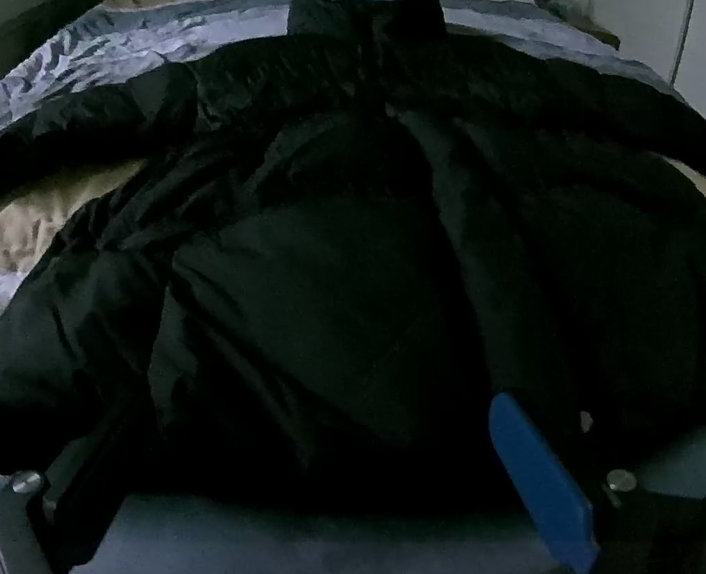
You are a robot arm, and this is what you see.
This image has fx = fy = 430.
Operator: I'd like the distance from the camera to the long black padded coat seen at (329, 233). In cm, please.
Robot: About 23.4 cm
